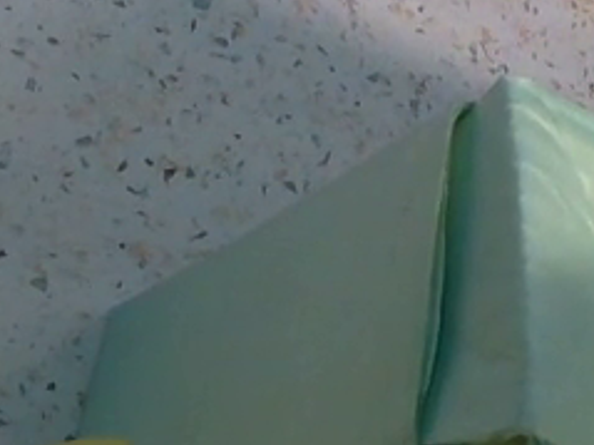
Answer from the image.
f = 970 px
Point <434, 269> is 0.098 m above the floor.
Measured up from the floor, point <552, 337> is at 0.108 m.
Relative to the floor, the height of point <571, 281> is 0.107 m.
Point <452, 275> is 0.099 m above the floor.
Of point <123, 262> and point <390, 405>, point <390, 405> is higher.
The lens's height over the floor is 0.169 m.
